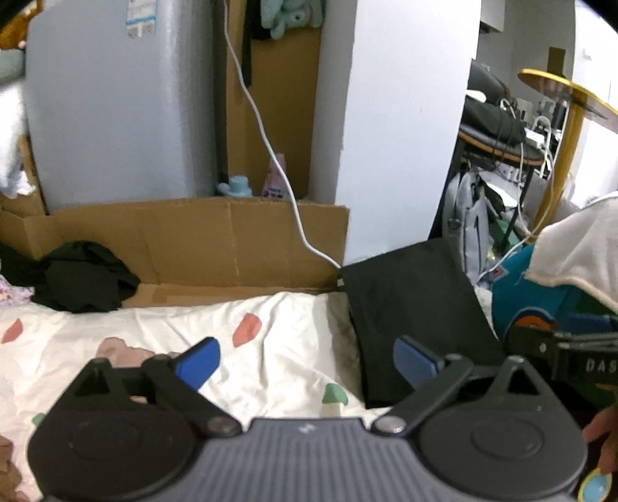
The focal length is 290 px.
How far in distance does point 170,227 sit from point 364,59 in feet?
1.593

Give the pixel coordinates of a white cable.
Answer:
(270, 154)

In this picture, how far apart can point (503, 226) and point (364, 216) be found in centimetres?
70.2

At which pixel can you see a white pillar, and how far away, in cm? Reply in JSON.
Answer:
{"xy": [397, 116], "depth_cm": 43.2}

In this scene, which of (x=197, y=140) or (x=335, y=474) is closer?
(x=335, y=474)

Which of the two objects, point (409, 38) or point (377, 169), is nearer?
point (409, 38)

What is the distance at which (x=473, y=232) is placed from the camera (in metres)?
0.623

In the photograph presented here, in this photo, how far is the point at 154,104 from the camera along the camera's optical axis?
43.3cm

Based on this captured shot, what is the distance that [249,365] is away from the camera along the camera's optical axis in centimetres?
48.3

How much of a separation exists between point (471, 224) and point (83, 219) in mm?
936

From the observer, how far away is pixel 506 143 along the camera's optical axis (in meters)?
0.565

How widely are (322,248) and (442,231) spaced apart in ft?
1.004

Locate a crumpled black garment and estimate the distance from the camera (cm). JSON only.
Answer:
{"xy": [80, 277], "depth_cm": 49.3}

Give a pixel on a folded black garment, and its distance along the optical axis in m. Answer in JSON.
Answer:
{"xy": [418, 308], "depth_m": 0.503}

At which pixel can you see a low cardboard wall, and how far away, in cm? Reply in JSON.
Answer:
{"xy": [192, 239], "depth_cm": 56.4}

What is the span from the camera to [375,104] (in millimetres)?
416

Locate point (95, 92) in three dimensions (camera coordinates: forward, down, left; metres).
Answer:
(0.375, -0.368, 0.434)

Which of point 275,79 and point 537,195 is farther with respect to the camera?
point 537,195

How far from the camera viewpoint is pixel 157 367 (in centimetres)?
8.4

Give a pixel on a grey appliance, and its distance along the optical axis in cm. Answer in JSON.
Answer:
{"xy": [116, 97], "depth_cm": 39.9}

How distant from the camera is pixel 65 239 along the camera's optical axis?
54.1cm

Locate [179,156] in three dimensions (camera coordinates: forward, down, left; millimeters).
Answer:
(523, -243, 269)

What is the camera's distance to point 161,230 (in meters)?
0.546
